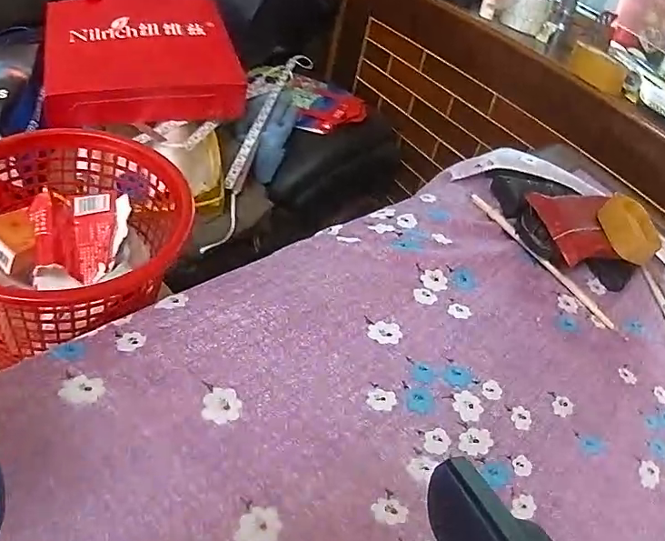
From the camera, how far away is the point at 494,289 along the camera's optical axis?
0.482 meters

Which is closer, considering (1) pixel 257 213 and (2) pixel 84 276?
(2) pixel 84 276

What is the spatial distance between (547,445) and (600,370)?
116 mm

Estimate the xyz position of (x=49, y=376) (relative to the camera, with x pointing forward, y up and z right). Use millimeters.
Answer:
(298, -64, -168)

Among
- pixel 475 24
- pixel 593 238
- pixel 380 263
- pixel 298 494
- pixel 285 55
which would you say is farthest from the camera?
pixel 285 55

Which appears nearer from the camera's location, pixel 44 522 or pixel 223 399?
pixel 44 522

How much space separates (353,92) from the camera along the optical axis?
1337 mm

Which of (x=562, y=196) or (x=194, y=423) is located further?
(x=562, y=196)

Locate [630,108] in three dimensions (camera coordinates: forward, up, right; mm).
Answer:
(828, 274, 519)

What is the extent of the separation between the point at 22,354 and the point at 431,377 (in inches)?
11.89

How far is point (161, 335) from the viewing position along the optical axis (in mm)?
345

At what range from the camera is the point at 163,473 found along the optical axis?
27.9 cm

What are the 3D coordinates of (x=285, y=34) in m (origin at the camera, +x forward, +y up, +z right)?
(1.226, 0.555, -0.090)

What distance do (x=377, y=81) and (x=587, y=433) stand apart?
1.034 metres

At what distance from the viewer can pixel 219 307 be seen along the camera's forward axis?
37.6 cm

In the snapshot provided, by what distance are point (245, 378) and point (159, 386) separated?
55mm

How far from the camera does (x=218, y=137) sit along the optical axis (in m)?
0.997

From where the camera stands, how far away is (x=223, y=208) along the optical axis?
895 mm

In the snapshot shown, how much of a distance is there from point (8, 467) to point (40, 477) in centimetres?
1.9

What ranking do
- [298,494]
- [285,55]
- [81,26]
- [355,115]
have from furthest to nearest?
[285,55] → [355,115] → [81,26] → [298,494]

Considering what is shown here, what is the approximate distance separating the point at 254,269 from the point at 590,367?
0.972 feet

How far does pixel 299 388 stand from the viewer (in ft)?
1.147

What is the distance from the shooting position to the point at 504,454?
35.3 centimetres
